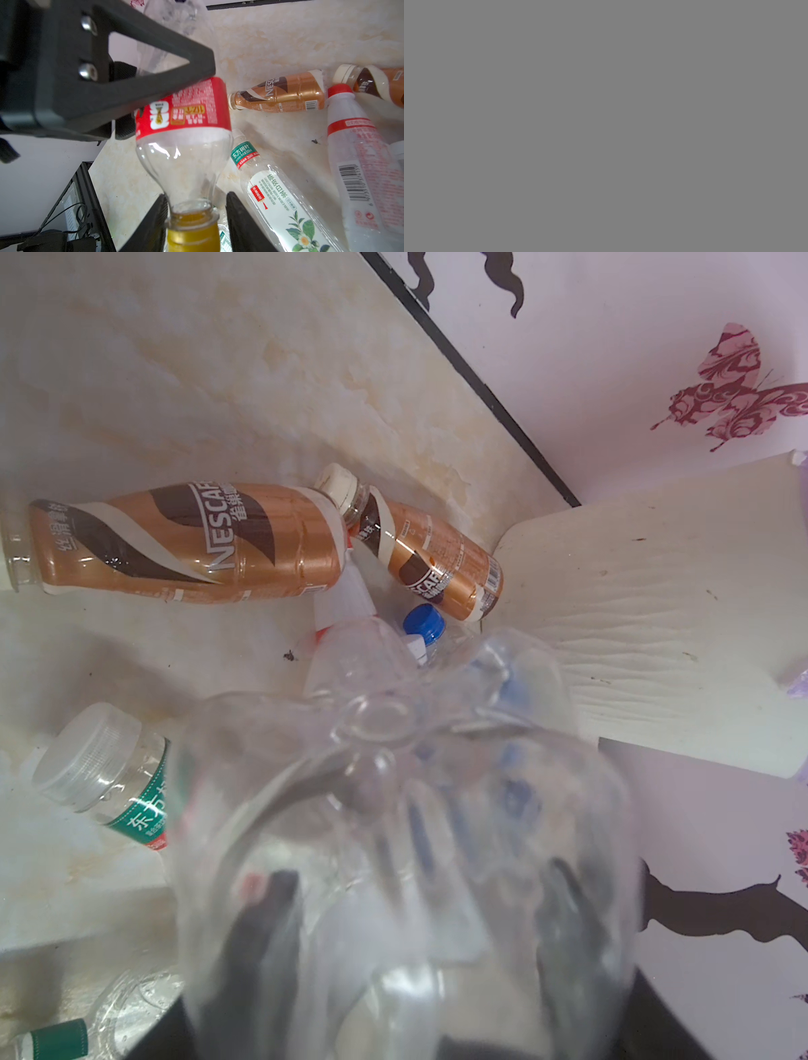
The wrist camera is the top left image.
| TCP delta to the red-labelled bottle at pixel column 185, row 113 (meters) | left 0.004, then up 0.057, then forward 0.007 |
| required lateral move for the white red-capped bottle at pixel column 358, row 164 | right |
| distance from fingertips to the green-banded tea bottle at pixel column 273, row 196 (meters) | 0.140 |
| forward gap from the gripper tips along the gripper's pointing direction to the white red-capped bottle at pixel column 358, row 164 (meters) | 0.055 |
